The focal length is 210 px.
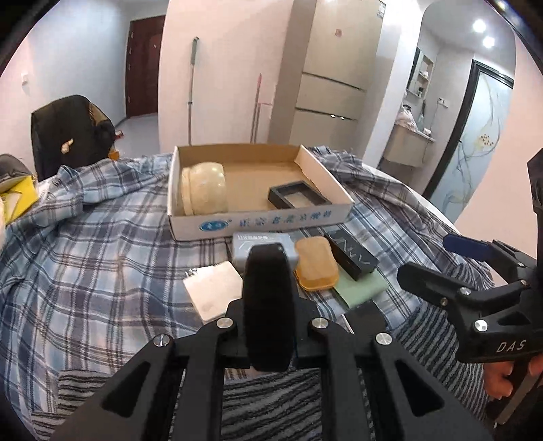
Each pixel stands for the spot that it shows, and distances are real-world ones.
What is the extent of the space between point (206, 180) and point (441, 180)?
2741 mm

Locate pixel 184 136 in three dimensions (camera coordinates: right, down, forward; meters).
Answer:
(-0.717, -0.761, 1.481)

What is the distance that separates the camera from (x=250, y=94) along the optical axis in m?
1.405

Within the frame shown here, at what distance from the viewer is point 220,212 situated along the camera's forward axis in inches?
8.47

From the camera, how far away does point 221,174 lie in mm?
214

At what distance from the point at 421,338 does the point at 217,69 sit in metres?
1.762

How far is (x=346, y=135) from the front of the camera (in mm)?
1387

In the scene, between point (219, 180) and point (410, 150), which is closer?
point (219, 180)

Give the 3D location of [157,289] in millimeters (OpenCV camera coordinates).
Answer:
(-111, 59, 175)

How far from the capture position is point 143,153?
75.56 inches

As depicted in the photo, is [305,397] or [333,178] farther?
[333,178]

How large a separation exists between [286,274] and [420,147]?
2495 mm

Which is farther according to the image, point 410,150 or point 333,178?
point 410,150

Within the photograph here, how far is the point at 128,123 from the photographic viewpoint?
9.048 feet

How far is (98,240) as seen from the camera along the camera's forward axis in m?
0.198

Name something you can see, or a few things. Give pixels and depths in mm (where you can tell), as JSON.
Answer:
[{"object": "open cardboard tray", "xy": [258, 221], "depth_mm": 237}, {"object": "black lettered box", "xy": [352, 254], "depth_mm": 220}, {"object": "white square", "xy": [213, 292], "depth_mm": 166}, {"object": "cream jar", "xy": [203, 188], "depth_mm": 206}, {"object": "grey-blue box", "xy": [261, 242]}, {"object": "orange case", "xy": [315, 268], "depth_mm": 202}]

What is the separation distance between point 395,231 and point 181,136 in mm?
1685

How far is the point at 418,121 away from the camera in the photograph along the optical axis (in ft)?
6.099
